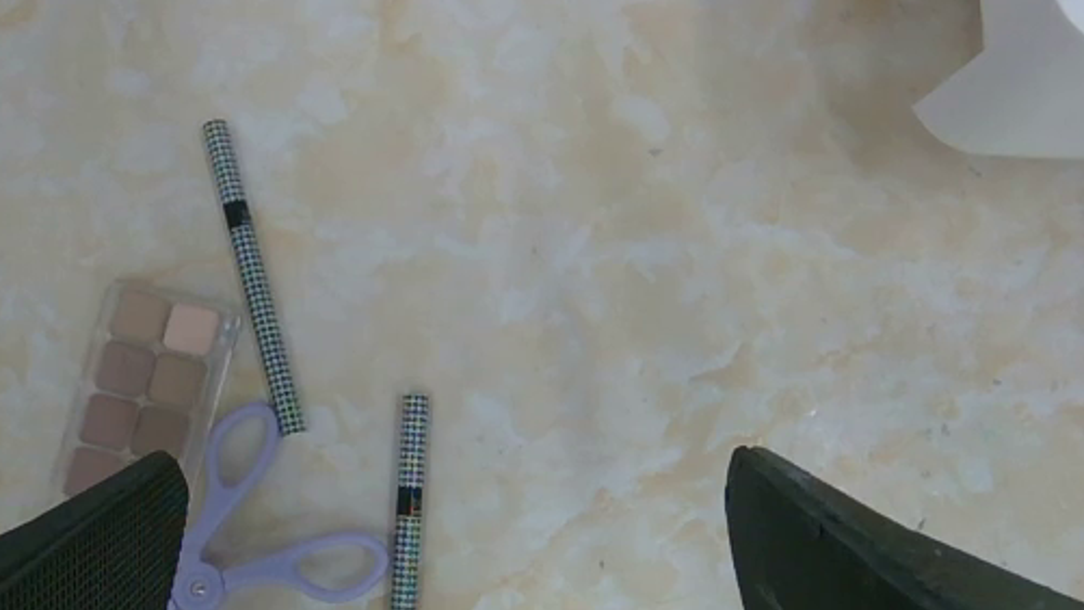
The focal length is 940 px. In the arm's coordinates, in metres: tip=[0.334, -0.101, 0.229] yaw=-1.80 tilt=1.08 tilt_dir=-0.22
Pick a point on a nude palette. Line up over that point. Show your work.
Nude palette: at (143, 388)
Where the gripper would land: (462, 517)
Error right in the image ~ -0.122 m
Error up in the image ~ 0.049 m
Image right, in the arm's axes = (cos(yaw), sin(yaw)) = (cos(-1.80), sin(-1.80)) = (-0.227, -0.974)
Image up, in the arm's axes = (-sin(yaw), cos(yaw)) = (0.974, -0.227)
Move = error right * image right + error up * image up = -0.122 * (-0.227, -0.974) + 0.049 * (0.974, -0.227) = (0.075, 0.108) m
Goal = tip + move = (0.334, -0.101) + (0.075, 0.108) = (0.409, 0.007) m
Distance to move = sqrt(0.075**2 + 0.108**2) = 0.131 m
Lined up before moving (within 0.02 m)? 0.131 >= 0.02, so no
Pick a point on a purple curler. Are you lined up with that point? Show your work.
Purple curler: at (200, 587)
Where the gripper would land: (462, 517)
Error right in the image ~ -0.095 m
Error up in the image ~ -0.025 m
Image right, in the arm's axes = (cos(yaw), sin(yaw)) = (cos(-1.80), sin(-1.80)) = (-0.227, -0.974)
Image up, in the arm's axes = (-sin(yaw), cos(yaw)) = (0.974, -0.227)
Move = error right * image right + error up * image up = -0.095 * (-0.227, -0.974) + (-0.025) * (0.974, -0.227) = (-0.003, 0.098) m
Goal = tip + move = (0.334, -0.101) + (-0.003, 0.098) = (0.331, -0.003) m
Distance to move = sqrt((-0.003)**2 + 0.098**2) = 0.098 m
Lined up (within 0.02 m)? 0.098 >= 0.02, so no
